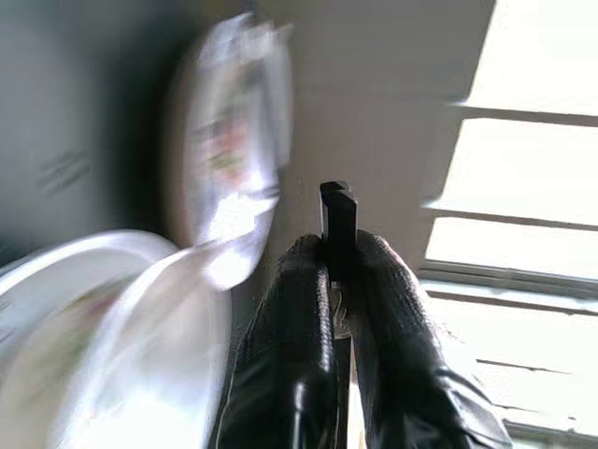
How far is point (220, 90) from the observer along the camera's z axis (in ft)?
0.770

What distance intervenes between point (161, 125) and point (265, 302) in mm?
173

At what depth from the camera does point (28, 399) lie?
12.2 cm

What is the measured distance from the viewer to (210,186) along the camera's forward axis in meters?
0.246

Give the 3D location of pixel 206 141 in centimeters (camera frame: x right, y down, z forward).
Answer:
(-5.7, -4.9, 23.5)

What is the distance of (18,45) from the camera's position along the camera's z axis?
12.4 centimetres

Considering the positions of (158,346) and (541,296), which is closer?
(158,346)

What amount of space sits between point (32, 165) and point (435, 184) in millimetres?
535

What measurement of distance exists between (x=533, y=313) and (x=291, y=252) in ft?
3.174

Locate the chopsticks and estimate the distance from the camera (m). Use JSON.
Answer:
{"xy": [336, 219], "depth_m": 0.082}

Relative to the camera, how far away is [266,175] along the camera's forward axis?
35.3 centimetres

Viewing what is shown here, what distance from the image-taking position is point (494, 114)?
0.569 metres

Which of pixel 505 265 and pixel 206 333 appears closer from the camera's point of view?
pixel 206 333

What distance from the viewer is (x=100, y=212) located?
17.5 centimetres

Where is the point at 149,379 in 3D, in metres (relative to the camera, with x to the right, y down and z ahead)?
(-0.078, 0.083, 0.197)

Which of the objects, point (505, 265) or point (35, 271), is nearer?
point (35, 271)

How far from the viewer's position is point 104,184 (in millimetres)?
176

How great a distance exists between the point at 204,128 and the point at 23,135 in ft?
0.373
